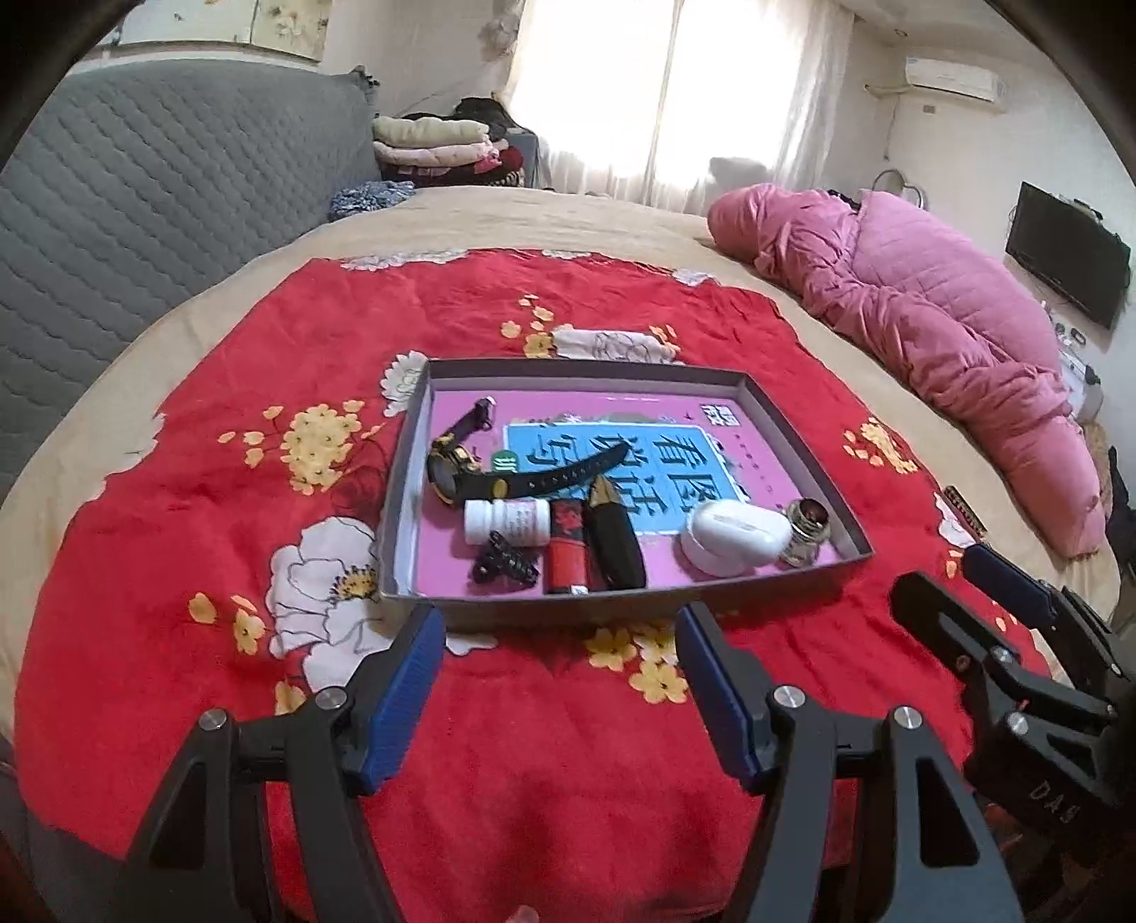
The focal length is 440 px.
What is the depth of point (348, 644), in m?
0.180
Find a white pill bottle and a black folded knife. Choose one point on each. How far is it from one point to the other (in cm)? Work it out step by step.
White pill bottle: pixel (508, 521), depth ≈ 23.5 cm
Black folded knife: pixel (613, 542), depth ≈ 23.8 cm
Gap in the image plane ≈ 5.9 cm
Depth gap = 23.8 - 23.5 = 0.3 cm
Total distance = sqrt(gap in the image plane^2 + depth gap^2) = sqrt(5.9^2 + 0.3^2) = 5.9 cm
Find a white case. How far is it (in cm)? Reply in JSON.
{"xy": [732, 542], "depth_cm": 23.0}
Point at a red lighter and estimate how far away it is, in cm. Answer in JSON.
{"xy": [566, 554], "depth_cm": 23.9}
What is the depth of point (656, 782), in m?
0.166
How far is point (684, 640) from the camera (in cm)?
10.8
